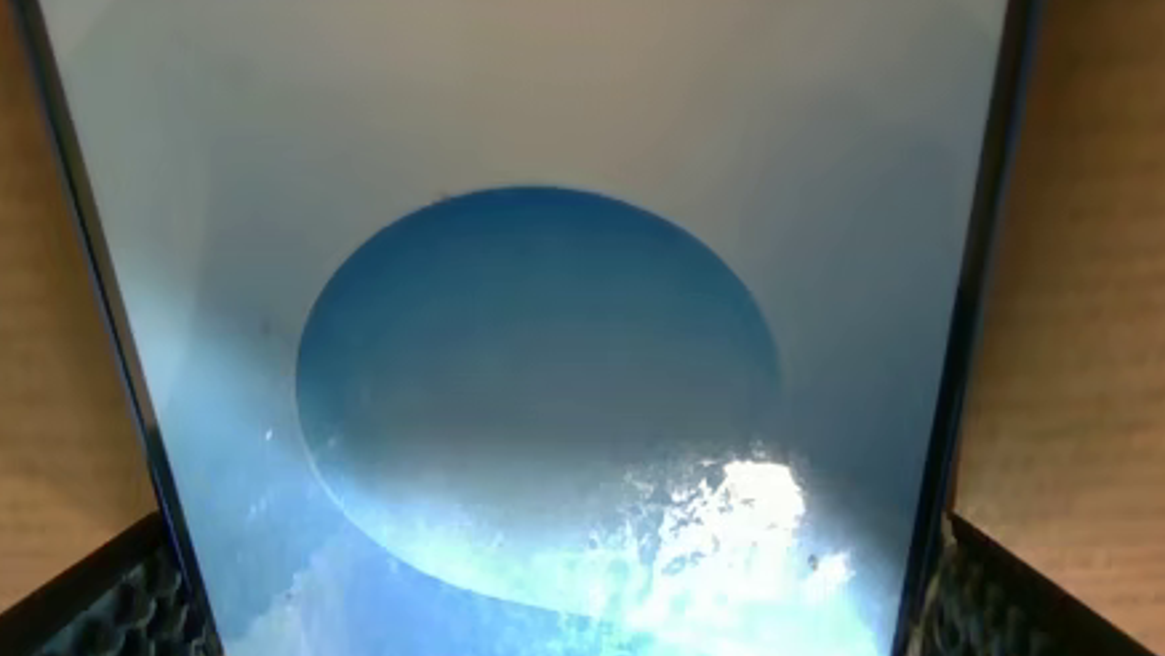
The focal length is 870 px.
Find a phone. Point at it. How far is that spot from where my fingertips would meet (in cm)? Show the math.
Where the fingertips would meet: at (555, 566), depth ≈ 9.5 cm
Phone: at (531, 73), depth ≈ 6.5 cm
Ahead = object depth - fingertip depth = 6.5 - 9.5 = -3.0 cm
Right of the fingertips ≈ -0.1 cm
Down from the fingertips ≈ -4.8 cm
Distance = √(ahead² + right² + down²) = √((-3.0)² + (-0.1)² + (-4.8)²) = 5.7 cm
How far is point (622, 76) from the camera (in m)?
0.065
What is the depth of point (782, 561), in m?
0.084
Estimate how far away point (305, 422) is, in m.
0.078
